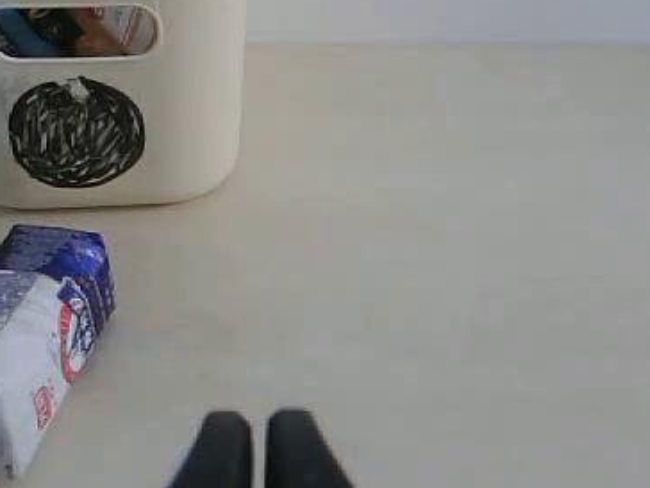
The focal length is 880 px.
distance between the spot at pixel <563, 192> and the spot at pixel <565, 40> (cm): 21.2
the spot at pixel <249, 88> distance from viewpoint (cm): 60.5
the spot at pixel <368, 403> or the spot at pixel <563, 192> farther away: spot at pixel <563, 192>
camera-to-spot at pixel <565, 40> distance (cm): 67.8
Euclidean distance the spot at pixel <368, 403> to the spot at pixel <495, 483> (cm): 6.0
